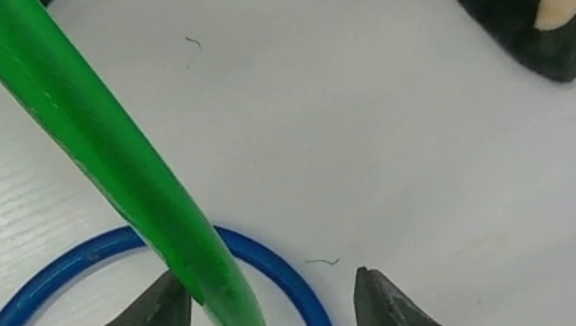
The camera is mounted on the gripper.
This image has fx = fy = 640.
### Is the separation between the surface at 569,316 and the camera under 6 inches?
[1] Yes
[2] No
[2]

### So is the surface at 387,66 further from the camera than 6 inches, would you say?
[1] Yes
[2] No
[1]

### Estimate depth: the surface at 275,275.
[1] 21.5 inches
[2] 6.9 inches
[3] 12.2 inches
[3]

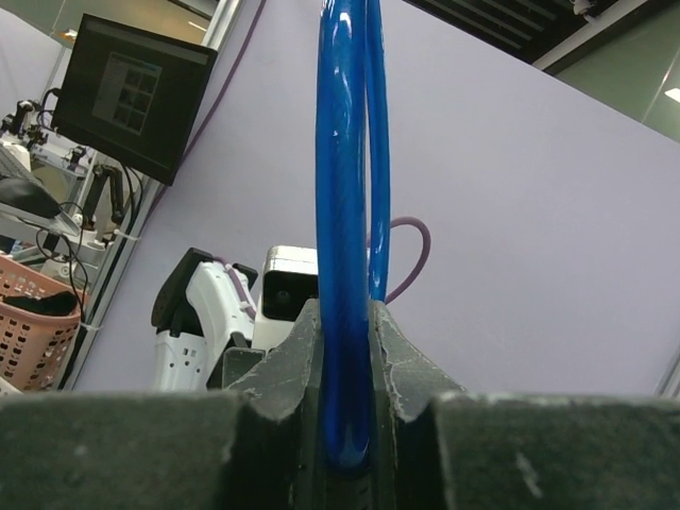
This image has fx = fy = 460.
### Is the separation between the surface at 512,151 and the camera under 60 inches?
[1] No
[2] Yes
[2]

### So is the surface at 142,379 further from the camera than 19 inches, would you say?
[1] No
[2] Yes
[2]

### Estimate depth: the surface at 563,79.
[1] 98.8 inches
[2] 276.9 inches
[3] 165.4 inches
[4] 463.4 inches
[1]

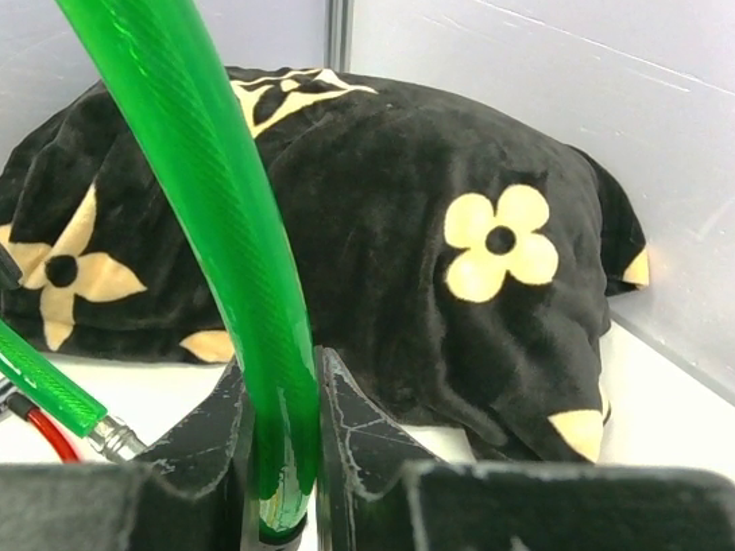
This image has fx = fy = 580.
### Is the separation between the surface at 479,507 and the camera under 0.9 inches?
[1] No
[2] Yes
[1]

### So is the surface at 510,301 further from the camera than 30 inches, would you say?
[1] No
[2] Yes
[1]

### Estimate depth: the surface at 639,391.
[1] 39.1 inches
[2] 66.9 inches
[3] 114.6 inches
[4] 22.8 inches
[4]

